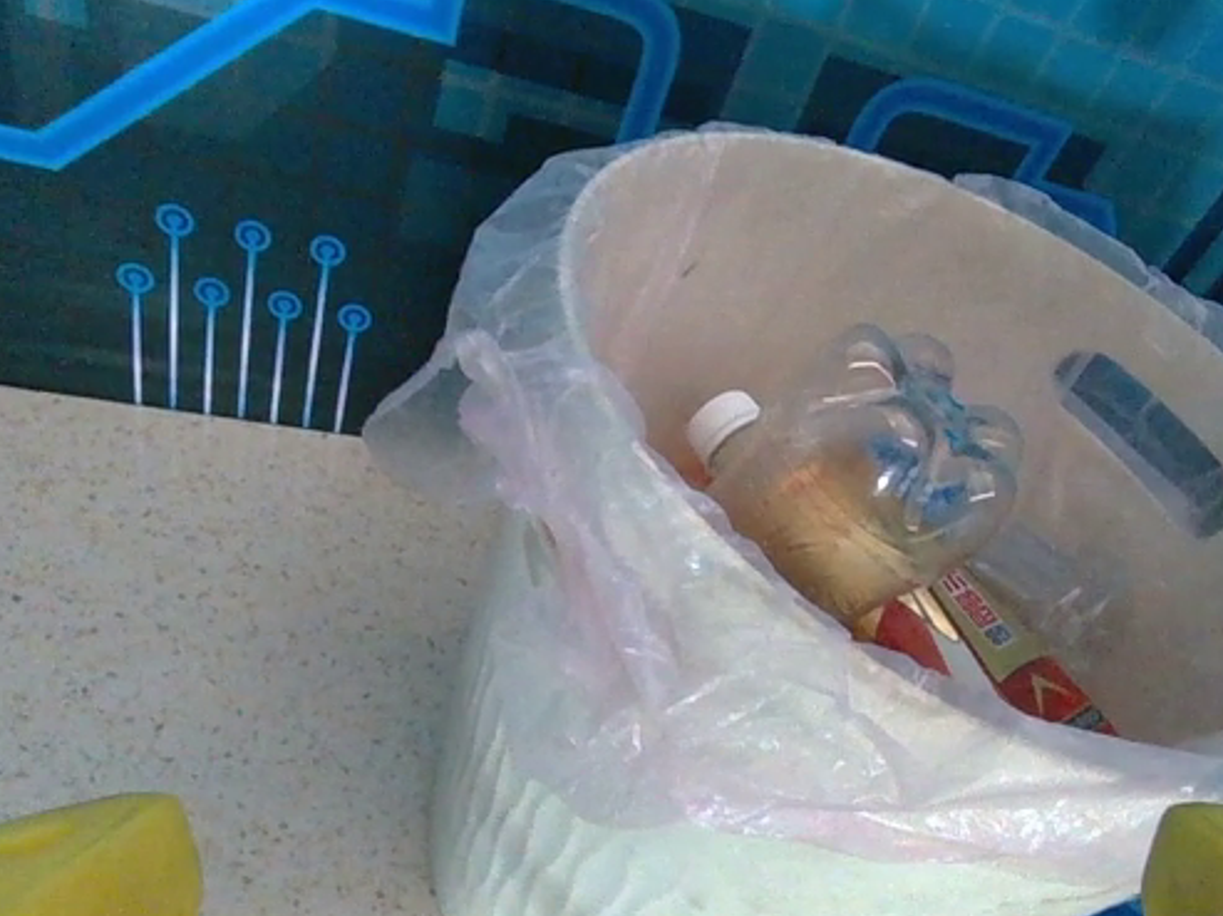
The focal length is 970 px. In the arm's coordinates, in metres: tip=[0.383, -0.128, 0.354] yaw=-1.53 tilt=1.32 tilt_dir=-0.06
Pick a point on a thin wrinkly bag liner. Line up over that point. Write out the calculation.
Thin wrinkly bag liner: at (700, 696)
Where the gripper would land: below the image
Error right in the image ~ 0.027 m
Error up in the image ~ 0.062 m
Image right, in the arm's axes = (cos(yaw), sin(yaw)) = (cos(-1.53), sin(-1.53)) = (0.041, -0.999)
Image up, in the arm's axes = (-sin(yaw), cos(yaw)) = (0.999, 0.041)
Move = error right * image right + error up * image up = 0.027 * (0.041, -0.999) + 0.062 * (0.999, 0.041) = (0.063, -0.024) m
Goal = tip + move = (0.383, -0.128) + (0.063, -0.024) = (0.446, -0.152) m
Length of the move = sqrt(0.063**2 + (-0.024)**2) = 0.067 m
Lined up before moving (within 0.02 m)? 0.067 >= 0.02, so no
